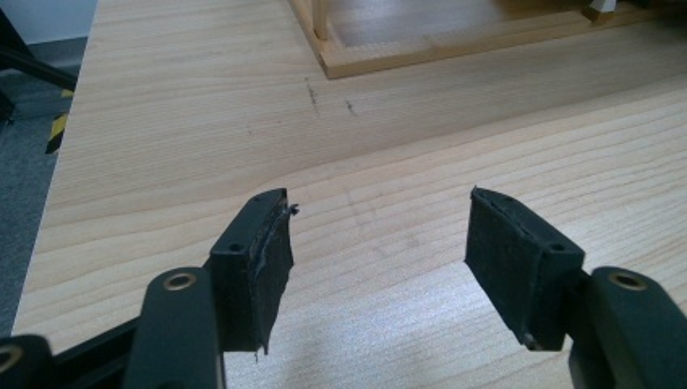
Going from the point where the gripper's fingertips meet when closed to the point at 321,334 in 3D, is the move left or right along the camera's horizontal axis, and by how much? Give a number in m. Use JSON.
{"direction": "left", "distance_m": 0.018}

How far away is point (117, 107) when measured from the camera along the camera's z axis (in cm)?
22.3

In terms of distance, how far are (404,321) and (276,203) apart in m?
0.08

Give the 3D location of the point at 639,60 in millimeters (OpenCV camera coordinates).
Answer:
(218, -99, 258)

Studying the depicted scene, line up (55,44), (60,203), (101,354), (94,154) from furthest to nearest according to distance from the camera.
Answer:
(55,44), (94,154), (60,203), (101,354)

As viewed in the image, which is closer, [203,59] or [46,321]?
[46,321]

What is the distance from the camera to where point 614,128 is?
0.21m

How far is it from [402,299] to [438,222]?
0.04m

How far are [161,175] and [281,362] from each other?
0.388 feet

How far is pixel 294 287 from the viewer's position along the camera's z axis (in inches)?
5.84

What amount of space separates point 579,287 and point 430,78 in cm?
19.8

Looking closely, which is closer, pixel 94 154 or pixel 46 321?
pixel 46 321

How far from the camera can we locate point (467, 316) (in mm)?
141

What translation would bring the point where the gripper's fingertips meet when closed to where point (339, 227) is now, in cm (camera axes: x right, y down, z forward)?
(-1.2, 0.8, 5.3)

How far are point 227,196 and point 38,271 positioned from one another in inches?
3.37

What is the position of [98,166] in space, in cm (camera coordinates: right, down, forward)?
(-13.5, -1.6, 19.2)

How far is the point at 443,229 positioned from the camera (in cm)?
16.7

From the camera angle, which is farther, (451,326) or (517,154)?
(517,154)

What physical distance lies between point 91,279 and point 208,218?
54 millimetres

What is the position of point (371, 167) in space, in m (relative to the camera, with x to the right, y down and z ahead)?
(0.015, -0.015, 0.190)

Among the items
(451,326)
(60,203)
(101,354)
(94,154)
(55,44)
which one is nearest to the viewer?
(101,354)

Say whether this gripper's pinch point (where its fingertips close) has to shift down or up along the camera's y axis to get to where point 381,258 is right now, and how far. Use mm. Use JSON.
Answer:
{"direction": "down", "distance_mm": 21}

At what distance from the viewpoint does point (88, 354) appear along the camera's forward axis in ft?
0.20

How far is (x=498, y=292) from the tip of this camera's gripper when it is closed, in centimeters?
4.3

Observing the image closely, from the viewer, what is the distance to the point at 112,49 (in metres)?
0.27

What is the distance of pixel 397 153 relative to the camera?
0.20m

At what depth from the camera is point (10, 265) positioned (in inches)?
32.44
